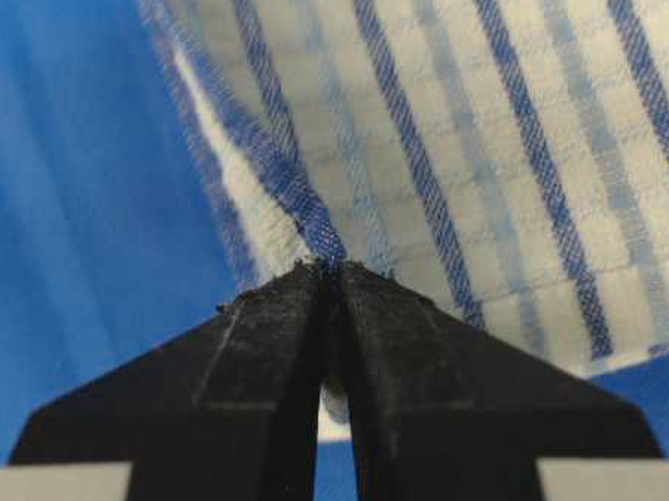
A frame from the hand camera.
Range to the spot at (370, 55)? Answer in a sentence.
From where the picture was taken, the spot at (370, 55) is about 21.5 centimeters away.
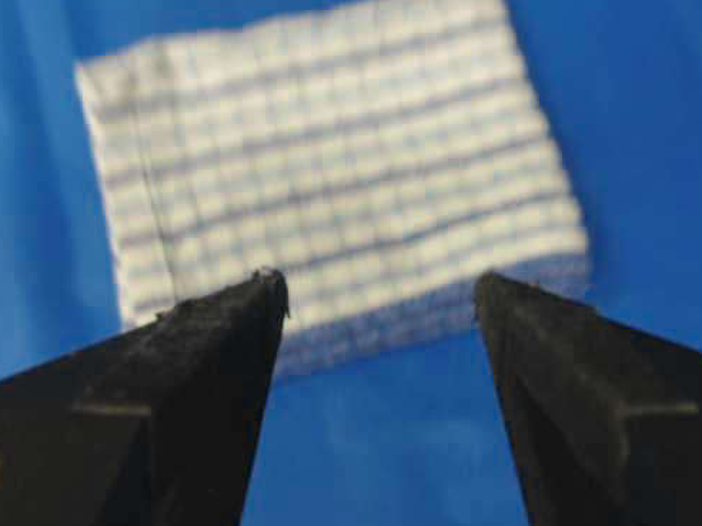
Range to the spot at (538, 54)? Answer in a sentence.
From where the picture was taken, the spot at (538, 54) is about 39.4 centimeters away.
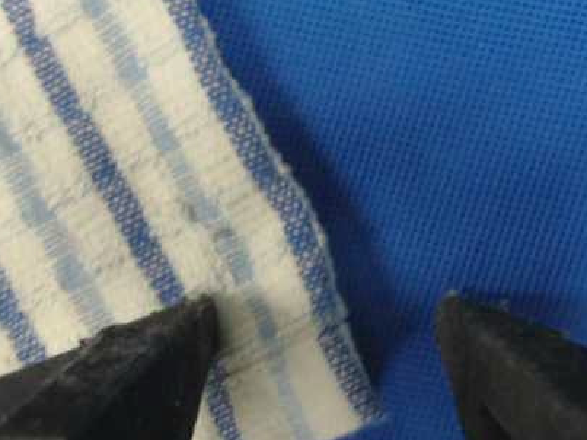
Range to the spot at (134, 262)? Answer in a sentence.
From where the picture was taken, the spot at (134, 262) is about 16.4 centimeters away.
